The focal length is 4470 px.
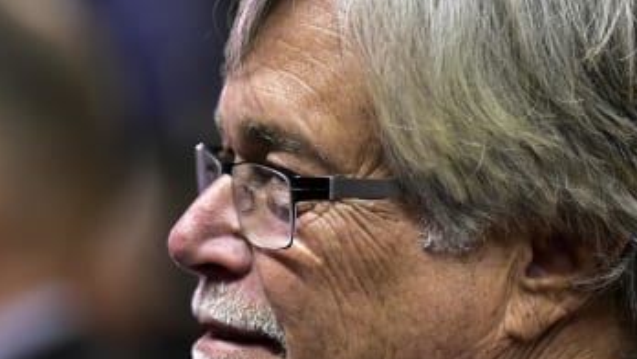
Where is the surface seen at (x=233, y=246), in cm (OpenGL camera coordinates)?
(-12, -10, -647)

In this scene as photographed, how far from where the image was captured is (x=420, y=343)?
623cm

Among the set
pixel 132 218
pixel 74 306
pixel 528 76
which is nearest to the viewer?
pixel 528 76

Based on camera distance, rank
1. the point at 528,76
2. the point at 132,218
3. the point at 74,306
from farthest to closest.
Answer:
the point at 132,218
the point at 74,306
the point at 528,76

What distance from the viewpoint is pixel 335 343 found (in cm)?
627

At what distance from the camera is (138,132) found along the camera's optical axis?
50.8 feet

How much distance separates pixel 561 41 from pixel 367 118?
33 cm

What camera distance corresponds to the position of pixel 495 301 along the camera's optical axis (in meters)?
6.26

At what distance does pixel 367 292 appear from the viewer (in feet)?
20.6

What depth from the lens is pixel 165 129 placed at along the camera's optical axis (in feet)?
48.5

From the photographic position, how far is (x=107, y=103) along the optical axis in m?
12.1

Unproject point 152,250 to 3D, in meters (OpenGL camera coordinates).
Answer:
(-0.49, -0.21, -13.23)

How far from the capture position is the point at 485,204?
6.13 metres

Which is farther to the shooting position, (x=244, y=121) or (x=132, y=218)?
(x=132, y=218)

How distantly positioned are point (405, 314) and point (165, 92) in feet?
33.6

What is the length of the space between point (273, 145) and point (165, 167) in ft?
20.0

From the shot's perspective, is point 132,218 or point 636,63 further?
point 132,218

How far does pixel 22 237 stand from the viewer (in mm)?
11452

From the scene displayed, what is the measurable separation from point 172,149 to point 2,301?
4.07ft

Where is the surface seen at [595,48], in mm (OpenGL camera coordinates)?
(375, 177, -6034)

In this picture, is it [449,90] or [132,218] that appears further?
[132,218]

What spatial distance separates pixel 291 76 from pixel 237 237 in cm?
27

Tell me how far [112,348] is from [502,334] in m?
5.26
